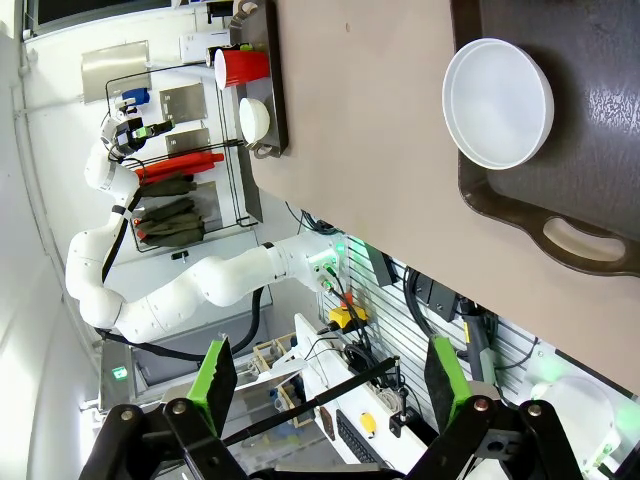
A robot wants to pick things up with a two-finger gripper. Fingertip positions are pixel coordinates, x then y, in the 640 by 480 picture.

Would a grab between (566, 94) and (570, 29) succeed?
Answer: No

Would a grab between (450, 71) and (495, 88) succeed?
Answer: Yes

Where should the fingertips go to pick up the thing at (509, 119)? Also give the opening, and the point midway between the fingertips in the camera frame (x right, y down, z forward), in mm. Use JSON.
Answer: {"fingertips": [[515, 78], [520, 21]], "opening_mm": 55, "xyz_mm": [173, -172, 251]}

